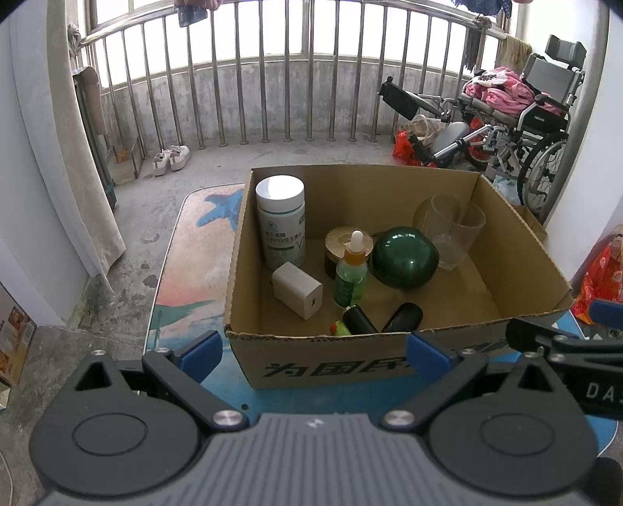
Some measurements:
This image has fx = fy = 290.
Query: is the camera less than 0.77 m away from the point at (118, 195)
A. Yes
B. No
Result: B
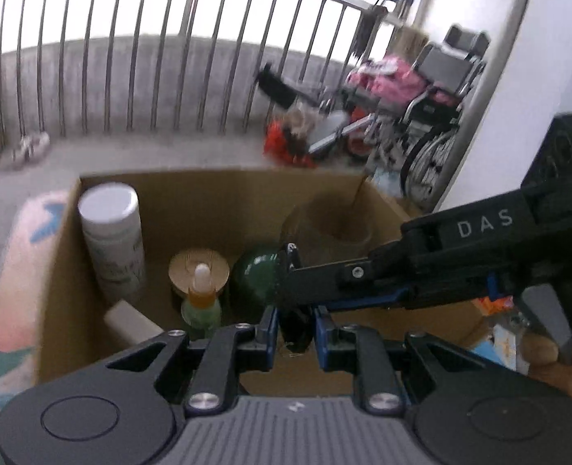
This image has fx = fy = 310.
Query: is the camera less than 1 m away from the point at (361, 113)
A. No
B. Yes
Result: A
